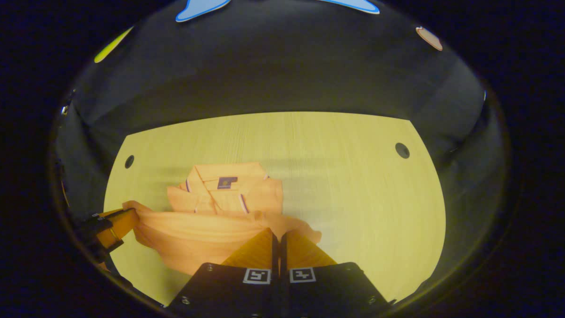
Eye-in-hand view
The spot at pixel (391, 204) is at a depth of 0.256 meters.
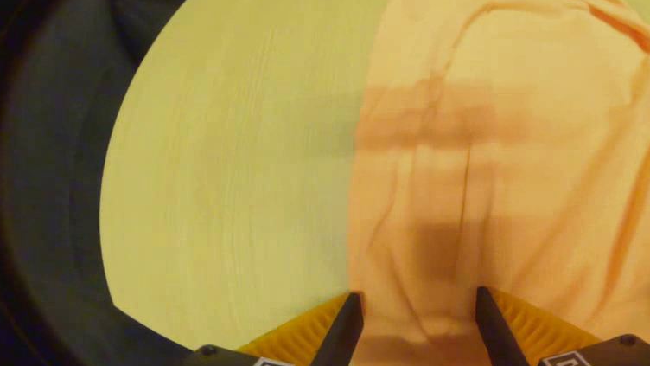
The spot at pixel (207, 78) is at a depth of 0.212 meters.
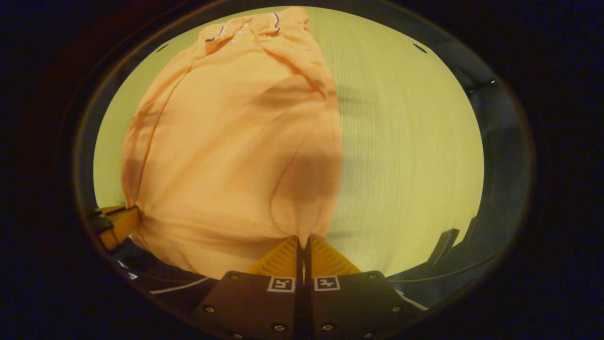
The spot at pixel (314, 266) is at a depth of 0.083 meters.
